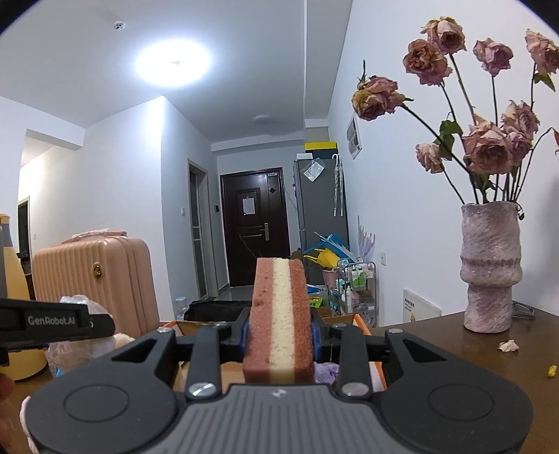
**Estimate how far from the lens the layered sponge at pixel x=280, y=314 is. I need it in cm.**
About 12.0 centimeters.

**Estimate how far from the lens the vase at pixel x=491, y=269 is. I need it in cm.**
About 33.7 centimeters.

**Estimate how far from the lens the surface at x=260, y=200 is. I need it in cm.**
About 466.5 centimeters.

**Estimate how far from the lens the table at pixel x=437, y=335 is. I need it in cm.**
About 40.5 centimeters.

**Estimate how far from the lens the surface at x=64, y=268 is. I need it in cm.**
About 39.0 centimeters.

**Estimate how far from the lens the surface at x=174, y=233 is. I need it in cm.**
About 284.7 centimeters.

